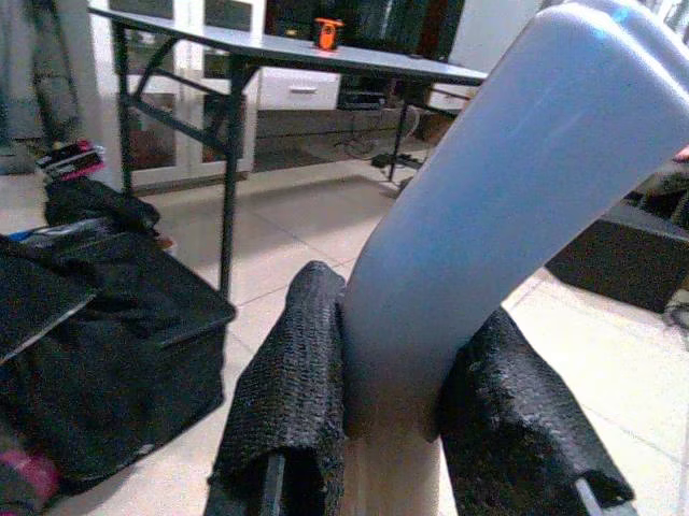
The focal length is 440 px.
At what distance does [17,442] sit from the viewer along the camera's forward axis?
1.988ft

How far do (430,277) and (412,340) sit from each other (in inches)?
0.41

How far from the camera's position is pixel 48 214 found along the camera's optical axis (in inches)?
40.73

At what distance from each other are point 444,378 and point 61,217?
114.0 centimetres

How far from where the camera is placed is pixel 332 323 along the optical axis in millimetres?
75

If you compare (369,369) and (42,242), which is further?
(42,242)

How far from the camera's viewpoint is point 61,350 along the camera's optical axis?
585 millimetres

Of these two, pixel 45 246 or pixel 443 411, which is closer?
pixel 443 411

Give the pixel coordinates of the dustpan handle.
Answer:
(506, 204)

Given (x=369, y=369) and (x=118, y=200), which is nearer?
(x=369, y=369)

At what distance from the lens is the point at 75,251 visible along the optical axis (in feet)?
2.98

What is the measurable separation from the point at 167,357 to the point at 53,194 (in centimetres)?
60.4

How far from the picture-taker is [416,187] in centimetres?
6.9

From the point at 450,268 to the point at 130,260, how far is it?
0.95 m

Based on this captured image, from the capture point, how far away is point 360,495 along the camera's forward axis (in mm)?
79

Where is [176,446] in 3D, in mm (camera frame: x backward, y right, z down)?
(-781, -303, 345)

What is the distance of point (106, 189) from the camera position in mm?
1032

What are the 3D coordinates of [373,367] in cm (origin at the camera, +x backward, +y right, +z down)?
(-7.0, 0.4, 1.8)
